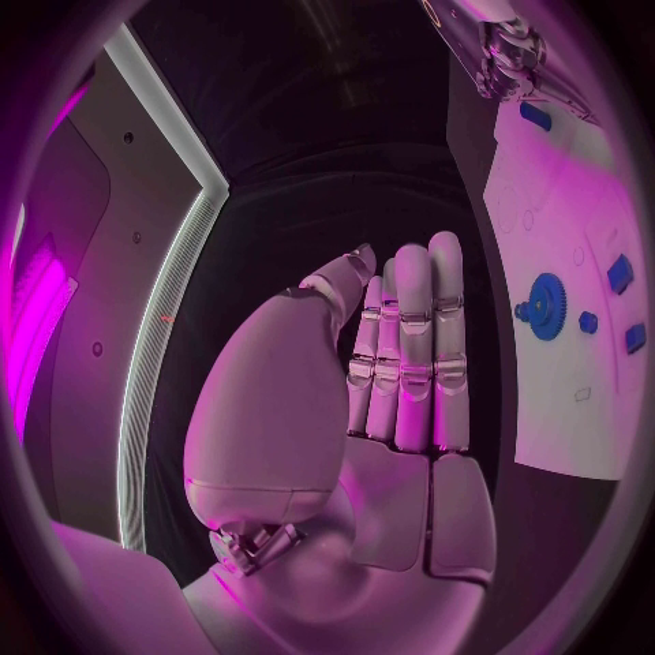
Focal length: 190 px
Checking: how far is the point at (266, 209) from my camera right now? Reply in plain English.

Seen from the camera, the point at (266, 209) lies at a depth of 39.8 inches.

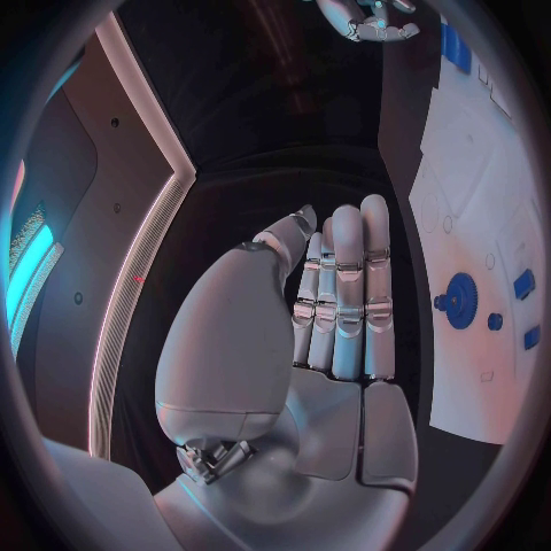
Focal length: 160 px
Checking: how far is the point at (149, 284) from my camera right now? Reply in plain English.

Seen from the camera, the point at (149, 284) lies at a depth of 40.2 inches.

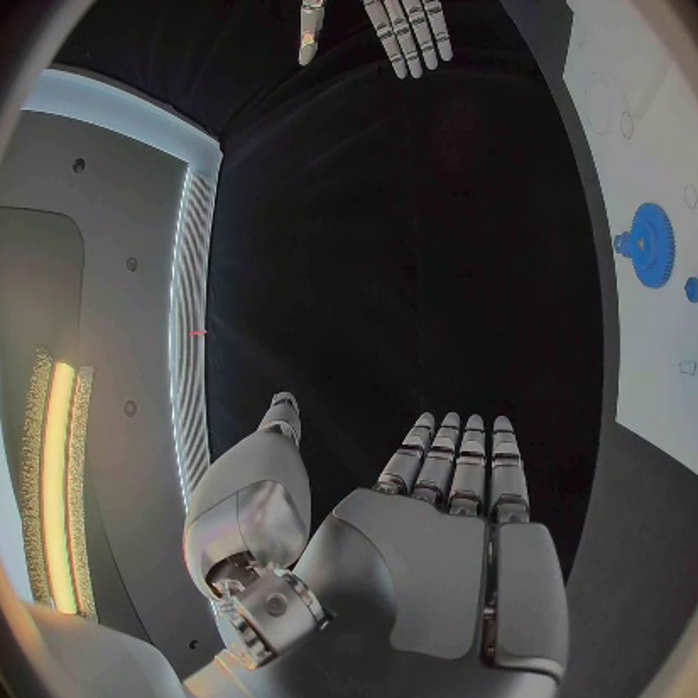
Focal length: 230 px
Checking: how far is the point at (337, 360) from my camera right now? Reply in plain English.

Seen from the camera, the point at (337, 360) lies at a depth of 27.9 inches.

